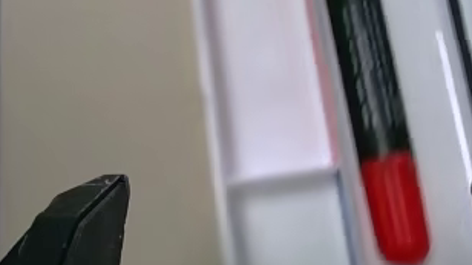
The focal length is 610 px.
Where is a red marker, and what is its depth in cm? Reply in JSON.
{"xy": [380, 135], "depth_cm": 18.1}
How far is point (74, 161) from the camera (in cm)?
19.8
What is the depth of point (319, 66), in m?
0.20
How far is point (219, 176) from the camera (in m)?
0.19
